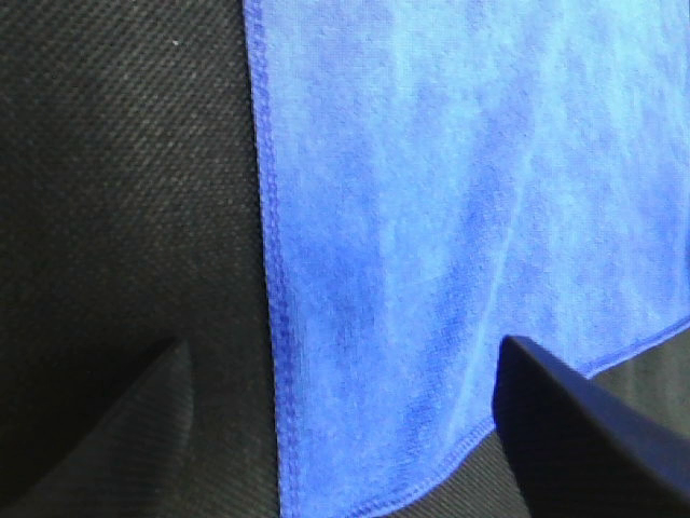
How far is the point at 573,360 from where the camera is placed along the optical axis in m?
0.237

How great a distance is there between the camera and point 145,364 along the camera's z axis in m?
0.102

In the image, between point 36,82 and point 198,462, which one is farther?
point 198,462

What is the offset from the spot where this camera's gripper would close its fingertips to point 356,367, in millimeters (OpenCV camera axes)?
(4, 7, 35)

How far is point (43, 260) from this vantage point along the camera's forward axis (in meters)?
0.105

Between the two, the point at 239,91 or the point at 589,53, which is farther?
the point at 589,53

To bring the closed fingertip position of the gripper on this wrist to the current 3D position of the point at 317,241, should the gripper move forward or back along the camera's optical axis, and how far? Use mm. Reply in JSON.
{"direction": "forward", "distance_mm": 26}

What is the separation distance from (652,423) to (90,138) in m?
0.114

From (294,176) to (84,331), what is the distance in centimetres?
6.2

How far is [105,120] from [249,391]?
0.236ft

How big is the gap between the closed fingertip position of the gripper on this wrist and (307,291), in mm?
30

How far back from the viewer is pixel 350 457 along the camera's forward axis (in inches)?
6.11

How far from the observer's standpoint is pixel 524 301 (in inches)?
8.34

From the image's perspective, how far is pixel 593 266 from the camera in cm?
24.8

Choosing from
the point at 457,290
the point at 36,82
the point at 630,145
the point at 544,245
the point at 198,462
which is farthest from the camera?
the point at 630,145

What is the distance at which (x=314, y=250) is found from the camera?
0.146m

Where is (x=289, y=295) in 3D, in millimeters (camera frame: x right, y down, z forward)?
(-14, 16, 141)

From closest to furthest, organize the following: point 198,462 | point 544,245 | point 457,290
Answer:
1. point 198,462
2. point 457,290
3. point 544,245

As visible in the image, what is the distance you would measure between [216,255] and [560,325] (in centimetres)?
16.3

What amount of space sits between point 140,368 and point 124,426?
1.6 centimetres

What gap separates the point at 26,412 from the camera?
10.4cm

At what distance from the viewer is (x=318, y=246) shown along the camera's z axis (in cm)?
14.7

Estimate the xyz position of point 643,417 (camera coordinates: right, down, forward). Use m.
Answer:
(0.048, 0.029, 0.085)

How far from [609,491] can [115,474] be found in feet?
0.240

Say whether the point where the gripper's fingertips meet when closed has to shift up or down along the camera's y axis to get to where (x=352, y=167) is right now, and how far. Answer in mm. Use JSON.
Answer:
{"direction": "up", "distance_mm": 51}

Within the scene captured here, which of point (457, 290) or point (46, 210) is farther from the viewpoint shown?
point (457, 290)

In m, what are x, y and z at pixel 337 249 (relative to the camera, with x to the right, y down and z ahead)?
(-0.001, 0.004, 0.151)
